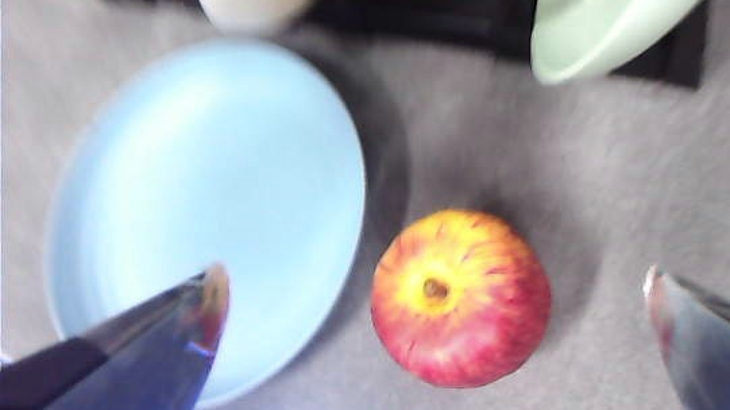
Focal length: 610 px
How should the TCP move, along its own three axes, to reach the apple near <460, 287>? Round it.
Right: 1 cm, down: 5 cm, forward: 8 cm.
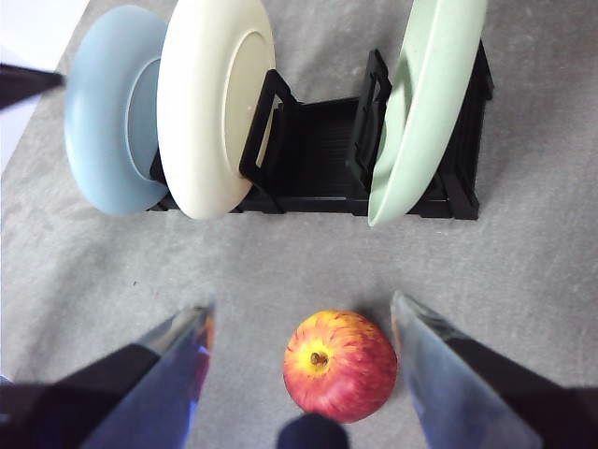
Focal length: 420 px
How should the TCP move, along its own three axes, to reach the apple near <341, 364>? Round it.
Right: 2 cm, down: 10 cm, forward: 9 cm.
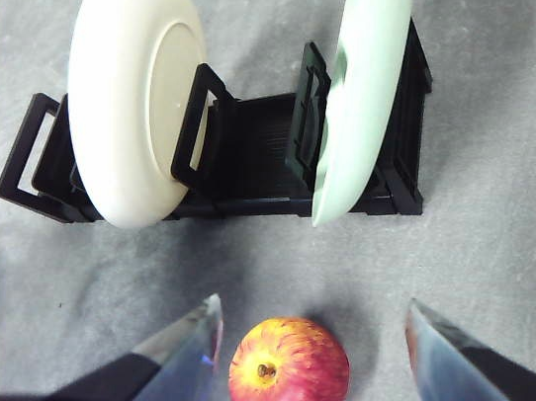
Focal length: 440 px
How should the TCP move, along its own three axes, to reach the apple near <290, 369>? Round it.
Left: 1 cm, down: 10 cm, forward: 9 cm.
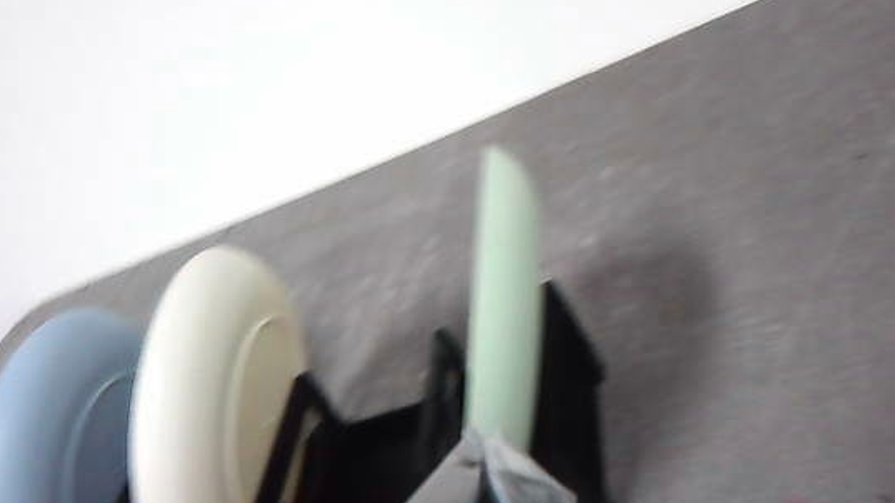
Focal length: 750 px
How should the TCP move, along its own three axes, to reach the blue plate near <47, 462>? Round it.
Left: 23 cm, down: 15 cm, forward: 23 cm.
